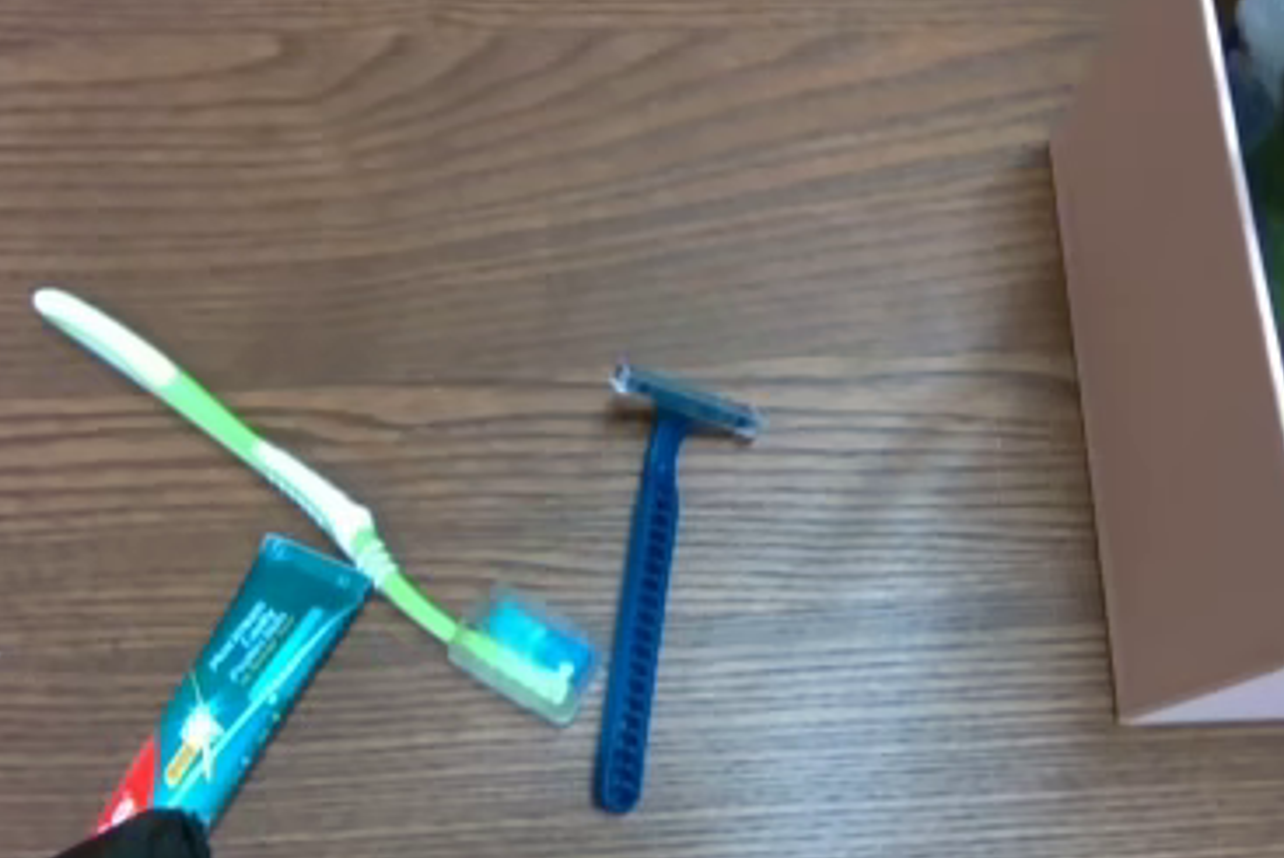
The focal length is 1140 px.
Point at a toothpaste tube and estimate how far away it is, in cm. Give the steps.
Pixel: (299, 600)
Endpoints: (190, 677), (274, 727)
Size in the image = √((274 - 190)² + (727 - 677)²) = 98 px
True size ≈ 2.5 cm
Depth = focal length × true size / size in the image = 1140 × 2.5 / 98 = 29.1 cm
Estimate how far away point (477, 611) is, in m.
0.298
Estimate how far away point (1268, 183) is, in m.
0.259
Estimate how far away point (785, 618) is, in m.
0.304
